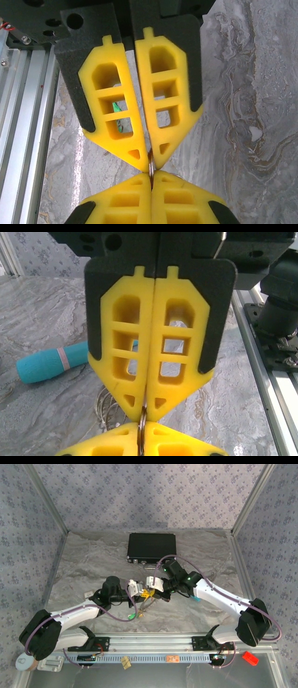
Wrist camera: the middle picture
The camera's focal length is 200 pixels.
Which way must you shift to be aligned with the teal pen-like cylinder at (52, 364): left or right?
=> Left.
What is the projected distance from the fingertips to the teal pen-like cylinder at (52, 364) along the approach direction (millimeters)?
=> 196 mm.
